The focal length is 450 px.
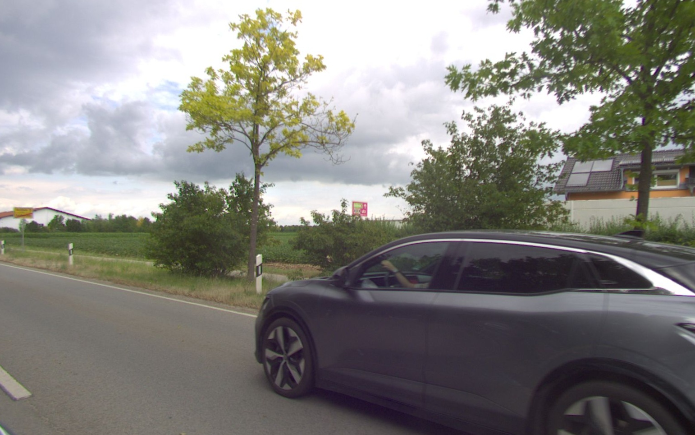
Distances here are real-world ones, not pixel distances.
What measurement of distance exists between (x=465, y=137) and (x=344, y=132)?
5.83m

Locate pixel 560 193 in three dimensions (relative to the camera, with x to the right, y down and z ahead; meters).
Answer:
(3.41, -0.37, 7.06)

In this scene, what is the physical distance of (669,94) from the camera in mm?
5895

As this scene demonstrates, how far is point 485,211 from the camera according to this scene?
809 cm

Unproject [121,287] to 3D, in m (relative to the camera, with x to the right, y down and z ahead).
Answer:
(-6.41, 1.93, 13.06)

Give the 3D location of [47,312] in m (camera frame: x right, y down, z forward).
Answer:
(-5.71, 1.76, 8.79)

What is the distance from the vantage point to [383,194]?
8.66 m

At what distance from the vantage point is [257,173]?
12226mm

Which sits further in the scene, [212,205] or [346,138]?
[212,205]

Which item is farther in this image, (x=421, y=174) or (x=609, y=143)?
(x=421, y=174)

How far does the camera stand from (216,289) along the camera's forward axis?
11579mm

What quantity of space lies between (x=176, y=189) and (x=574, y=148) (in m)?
10.6

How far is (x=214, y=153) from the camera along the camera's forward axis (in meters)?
12.5

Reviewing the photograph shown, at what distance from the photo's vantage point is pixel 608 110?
248 inches

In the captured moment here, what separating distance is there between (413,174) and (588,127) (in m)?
3.25

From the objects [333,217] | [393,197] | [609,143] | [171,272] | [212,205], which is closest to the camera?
[609,143]

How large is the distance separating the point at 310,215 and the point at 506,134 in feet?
15.3

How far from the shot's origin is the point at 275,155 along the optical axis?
503 inches

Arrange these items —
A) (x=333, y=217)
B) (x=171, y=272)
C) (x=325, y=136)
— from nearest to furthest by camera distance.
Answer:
(x=333, y=217)
(x=325, y=136)
(x=171, y=272)

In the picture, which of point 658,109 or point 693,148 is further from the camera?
point 693,148

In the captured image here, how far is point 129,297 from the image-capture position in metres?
11.1

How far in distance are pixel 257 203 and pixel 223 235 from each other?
1326 mm

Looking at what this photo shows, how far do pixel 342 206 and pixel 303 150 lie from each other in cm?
264
